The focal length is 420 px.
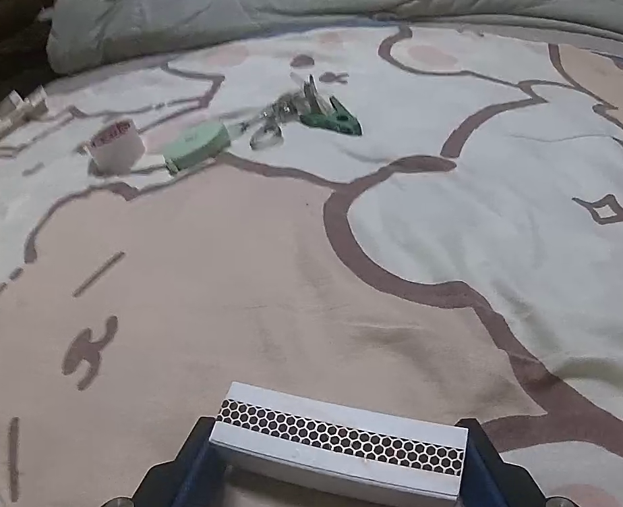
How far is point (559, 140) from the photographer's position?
233 millimetres

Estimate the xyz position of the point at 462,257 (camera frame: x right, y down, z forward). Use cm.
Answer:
(6.1, 0.1, 16.2)

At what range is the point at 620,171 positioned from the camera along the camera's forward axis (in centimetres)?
19.8

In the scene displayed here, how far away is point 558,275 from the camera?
145 mm

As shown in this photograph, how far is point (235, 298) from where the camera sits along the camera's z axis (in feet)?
0.536

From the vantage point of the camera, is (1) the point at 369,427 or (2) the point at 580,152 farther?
(2) the point at 580,152

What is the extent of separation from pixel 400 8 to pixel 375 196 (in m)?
0.592

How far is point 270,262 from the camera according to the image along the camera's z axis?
17.7cm

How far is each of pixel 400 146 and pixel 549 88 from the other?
18.9 centimetres

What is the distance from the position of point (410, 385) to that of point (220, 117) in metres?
0.280

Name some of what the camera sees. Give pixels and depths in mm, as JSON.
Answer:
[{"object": "honeycomb strip", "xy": [336, 442], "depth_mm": 92}]

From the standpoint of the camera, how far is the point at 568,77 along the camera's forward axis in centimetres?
33.2

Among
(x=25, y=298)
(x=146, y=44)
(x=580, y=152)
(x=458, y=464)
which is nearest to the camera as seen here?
(x=458, y=464)

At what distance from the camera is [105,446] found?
0.392 feet

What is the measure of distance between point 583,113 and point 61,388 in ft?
1.238

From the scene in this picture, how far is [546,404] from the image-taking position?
10.8 cm

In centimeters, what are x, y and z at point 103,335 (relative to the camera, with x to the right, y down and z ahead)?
(-9.0, 3.2, 16.2)

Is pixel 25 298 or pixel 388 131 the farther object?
pixel 388 131
